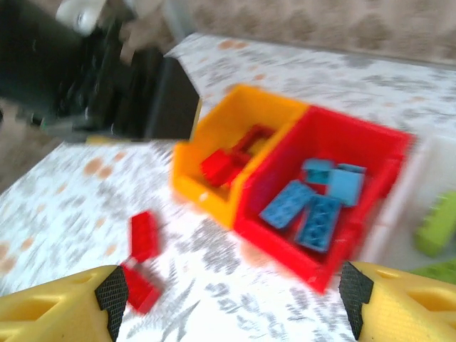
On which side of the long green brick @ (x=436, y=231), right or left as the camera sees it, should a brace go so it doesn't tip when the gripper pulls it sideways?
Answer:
left
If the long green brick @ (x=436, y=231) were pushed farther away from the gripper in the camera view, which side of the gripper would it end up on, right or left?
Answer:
right
